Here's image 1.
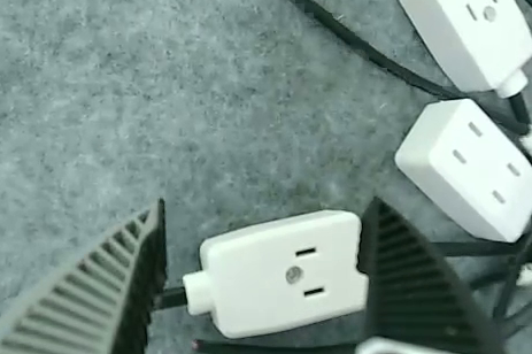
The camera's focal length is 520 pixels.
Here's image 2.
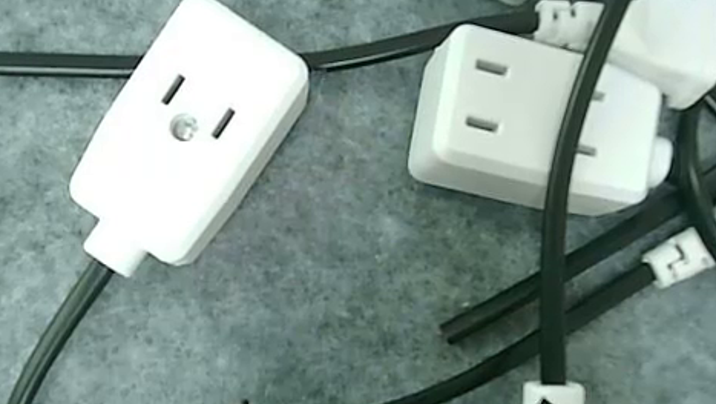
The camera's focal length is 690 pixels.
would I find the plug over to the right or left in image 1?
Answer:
Right
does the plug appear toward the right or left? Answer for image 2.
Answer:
Left
